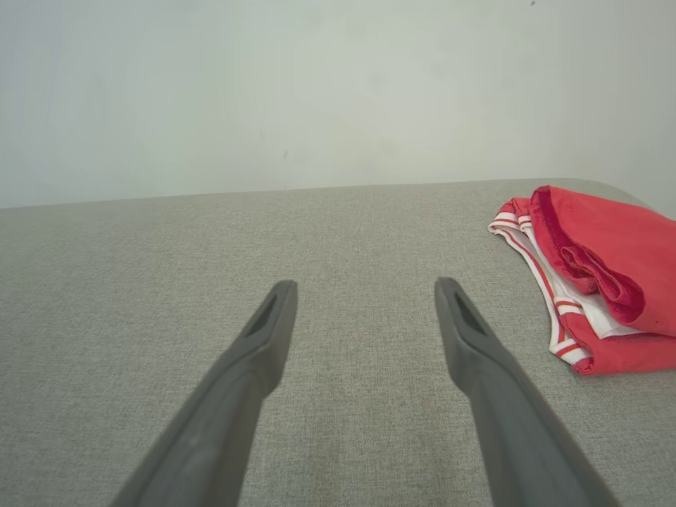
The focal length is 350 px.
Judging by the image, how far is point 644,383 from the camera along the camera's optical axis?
0.577 feet

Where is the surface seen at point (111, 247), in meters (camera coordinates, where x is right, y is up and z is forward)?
(-0.215, 0.005, 0.356)

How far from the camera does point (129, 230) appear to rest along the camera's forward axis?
38.9cm

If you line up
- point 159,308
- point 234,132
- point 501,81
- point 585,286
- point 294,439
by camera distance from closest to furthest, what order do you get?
point 294,439 < point 585,286 < point 159,308 < point 501,81 < point 234,132

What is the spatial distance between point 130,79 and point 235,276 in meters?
0.47

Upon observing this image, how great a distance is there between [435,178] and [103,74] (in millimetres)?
546

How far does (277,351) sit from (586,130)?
2.130ft

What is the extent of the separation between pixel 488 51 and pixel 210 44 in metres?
0.41

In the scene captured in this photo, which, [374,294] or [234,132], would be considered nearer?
[374,294]

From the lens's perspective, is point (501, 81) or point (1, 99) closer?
point (501, 81)

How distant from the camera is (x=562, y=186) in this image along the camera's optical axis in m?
0.44

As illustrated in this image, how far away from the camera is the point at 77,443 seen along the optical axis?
19.3cm

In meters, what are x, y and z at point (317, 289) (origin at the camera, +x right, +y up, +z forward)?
(-0.015, -0.028, 0.271)

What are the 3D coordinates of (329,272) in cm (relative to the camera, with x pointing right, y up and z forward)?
(-0.6, -1.5, 28.7)

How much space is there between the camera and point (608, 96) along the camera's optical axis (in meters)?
0.50

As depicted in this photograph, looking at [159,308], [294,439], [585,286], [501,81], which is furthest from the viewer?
[501,81]

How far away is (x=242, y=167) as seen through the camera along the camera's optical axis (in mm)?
632

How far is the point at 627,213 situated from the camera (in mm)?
253

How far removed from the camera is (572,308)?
0.689ft

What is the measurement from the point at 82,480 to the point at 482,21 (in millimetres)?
634

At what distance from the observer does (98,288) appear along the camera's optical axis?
0.30 m

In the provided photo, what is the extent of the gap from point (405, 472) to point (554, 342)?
4.92 inches

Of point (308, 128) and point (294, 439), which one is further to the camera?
point (308, 128)
